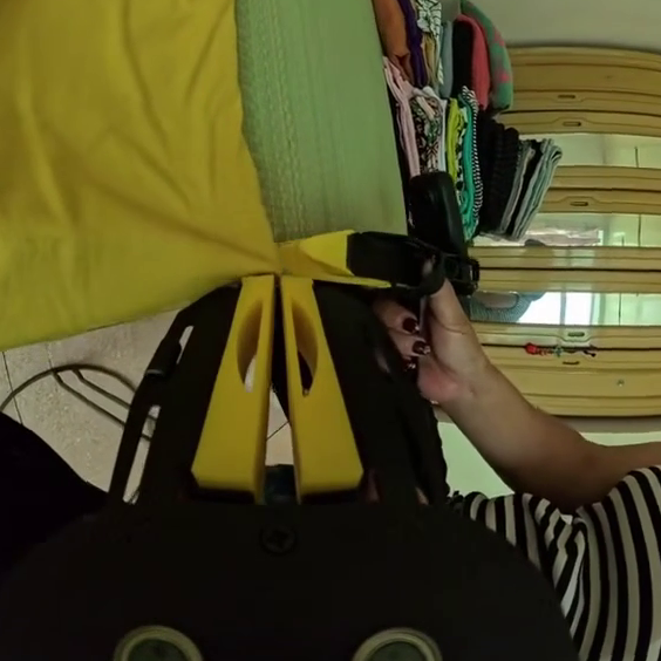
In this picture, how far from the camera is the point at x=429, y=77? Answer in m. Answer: 1.26 m
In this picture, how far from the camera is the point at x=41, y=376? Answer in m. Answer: 0.91 m
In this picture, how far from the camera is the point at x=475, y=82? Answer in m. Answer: 1.56 m
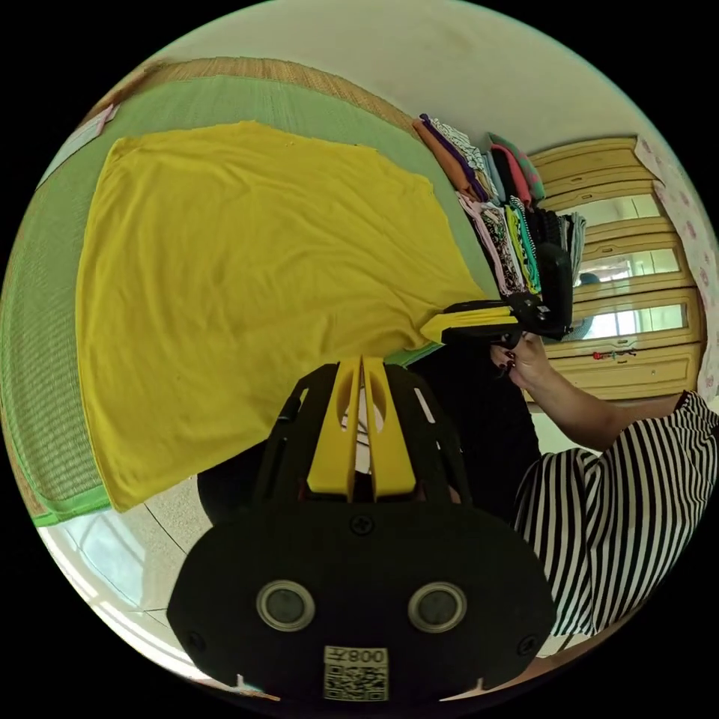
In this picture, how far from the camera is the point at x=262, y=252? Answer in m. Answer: 0.29 m
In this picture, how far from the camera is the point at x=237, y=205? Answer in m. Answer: 0.26 m
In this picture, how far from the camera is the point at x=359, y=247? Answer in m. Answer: 0.41 m
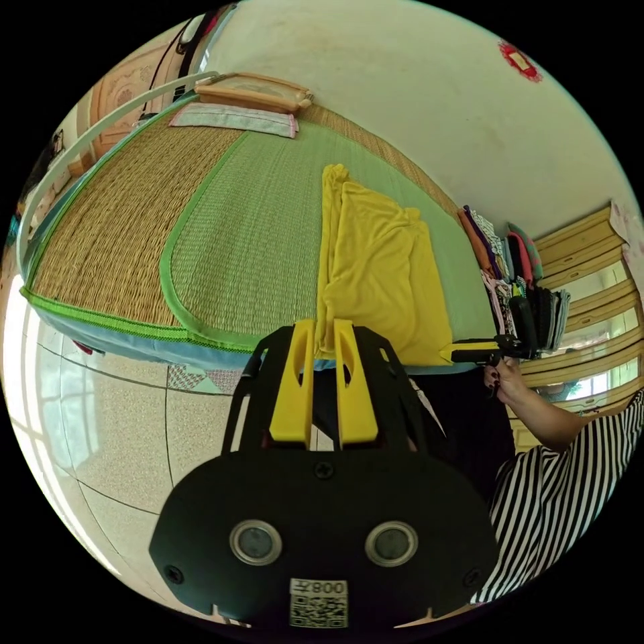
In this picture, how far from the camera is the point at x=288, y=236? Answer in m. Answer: 0.46 m
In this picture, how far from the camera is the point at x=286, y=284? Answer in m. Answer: 0.43 m
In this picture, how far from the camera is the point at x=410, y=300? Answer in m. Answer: 0.59 m
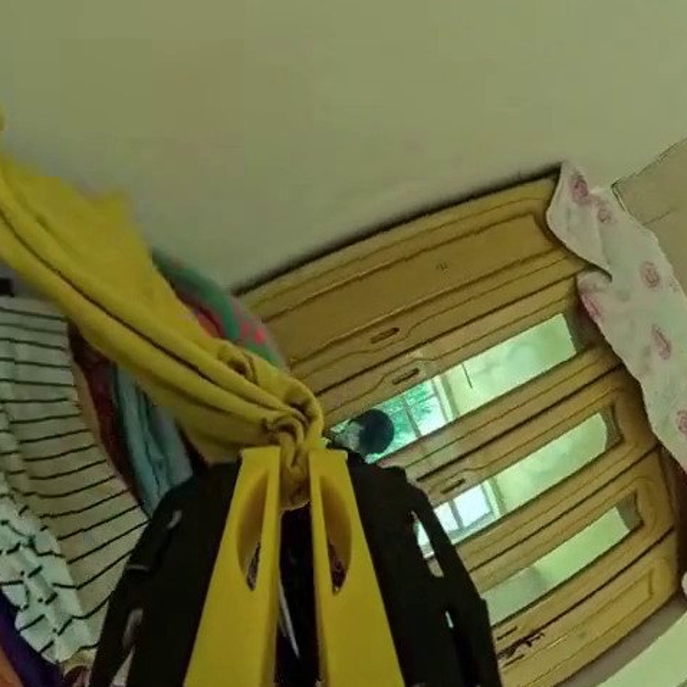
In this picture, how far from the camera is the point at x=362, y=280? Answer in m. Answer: 2.08 m
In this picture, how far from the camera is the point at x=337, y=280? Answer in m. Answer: 2.07 m
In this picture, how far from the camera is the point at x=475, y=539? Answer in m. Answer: 1.83 m
